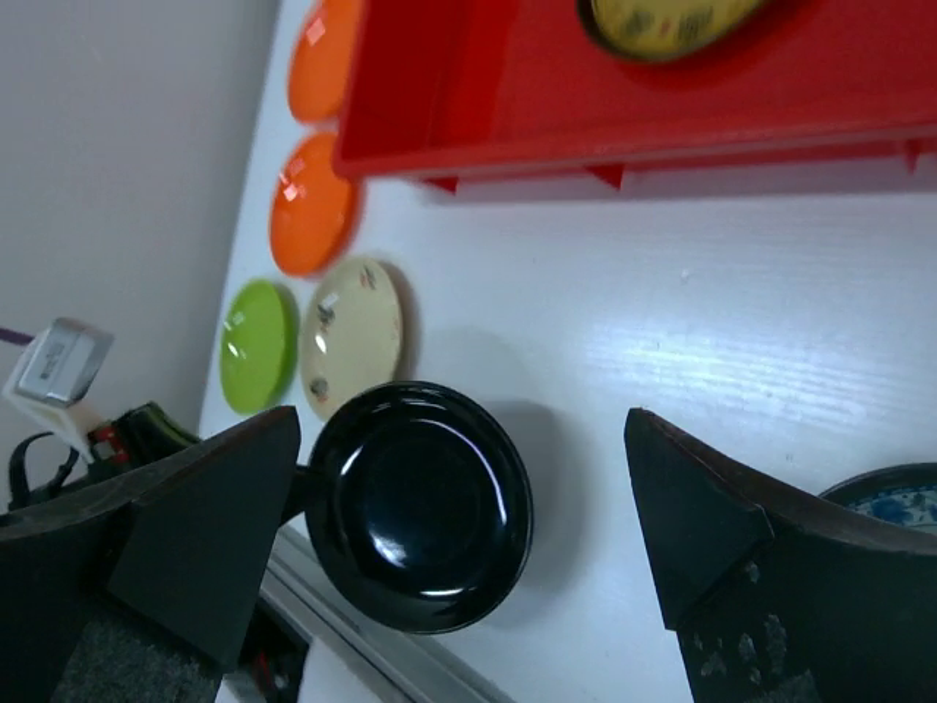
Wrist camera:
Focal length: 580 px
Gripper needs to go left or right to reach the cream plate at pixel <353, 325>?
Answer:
left
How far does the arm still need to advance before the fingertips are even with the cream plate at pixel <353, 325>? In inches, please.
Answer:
10.6
